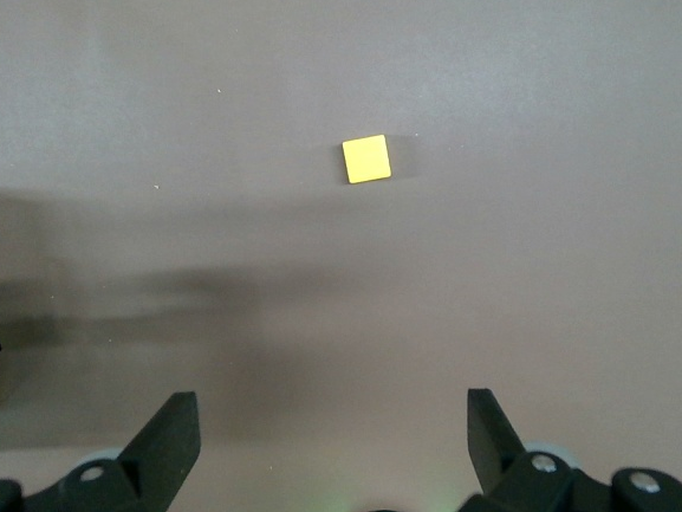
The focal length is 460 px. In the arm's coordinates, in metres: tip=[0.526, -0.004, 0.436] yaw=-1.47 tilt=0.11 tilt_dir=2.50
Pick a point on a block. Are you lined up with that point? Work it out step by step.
Block: at (367, 159)
Where the gripper would land: (375, 212)
Error right in the picture ≈ -0.008 m
Error up in the picture ≈ 0.069 m
Picture right, in the arm's axes = (cos(yaw), sin(yaw)) = (cos(-1.47), sin(-1.47)) = (0.101, -0.995)
Picture up, in the arm's axes = (-sin(yaw), cos(yaw)) = (0.995, 0.101)
Move = error right × picture right + error up × picture up = -0.008 × (0.101, -0.995) + 0.069 × (0.995, 0.101) = (0.068, 0.015) m
Goal = tip + move = (0.526, -0.004) + (0.068, 0.015) = (0.594, 0.011) m
Length of the move = √(0.068² + 0.015²) = 0.070 m
Lined up (within 0.02 m)? 0.070 ≥ 0.02, so no
